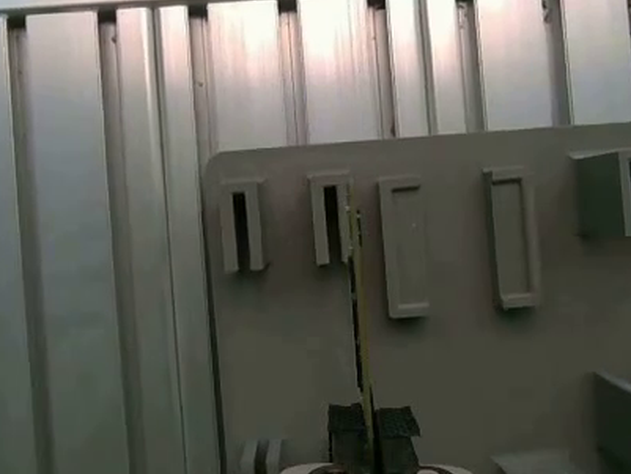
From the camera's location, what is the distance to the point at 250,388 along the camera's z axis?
0.272 metres

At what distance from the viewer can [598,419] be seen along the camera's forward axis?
271 mm

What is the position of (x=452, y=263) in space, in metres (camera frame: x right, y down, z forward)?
(0.059, 0.011, 0.268)

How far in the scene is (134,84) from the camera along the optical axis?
272mm

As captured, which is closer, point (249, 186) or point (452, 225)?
point (249, 186)

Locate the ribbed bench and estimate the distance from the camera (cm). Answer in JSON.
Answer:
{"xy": [33, 281], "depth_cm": 27.6}

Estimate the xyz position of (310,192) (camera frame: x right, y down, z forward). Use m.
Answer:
(-0.002, -0.019, 0.266)

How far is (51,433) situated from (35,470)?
0.64 inches

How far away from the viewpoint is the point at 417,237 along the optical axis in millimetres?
260

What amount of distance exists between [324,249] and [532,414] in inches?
4.66

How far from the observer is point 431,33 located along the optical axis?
272mm

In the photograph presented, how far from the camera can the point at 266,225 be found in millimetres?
266

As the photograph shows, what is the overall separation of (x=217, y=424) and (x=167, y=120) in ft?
0.442

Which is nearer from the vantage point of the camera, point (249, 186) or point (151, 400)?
point (249, 186)

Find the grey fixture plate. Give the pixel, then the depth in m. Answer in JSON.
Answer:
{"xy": [460, 377], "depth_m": 0.271}

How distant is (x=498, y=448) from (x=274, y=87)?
0.606 feet

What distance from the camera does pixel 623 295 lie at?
271mm

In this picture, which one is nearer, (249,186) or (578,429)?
(249,186)

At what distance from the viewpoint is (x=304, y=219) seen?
0.267 metres
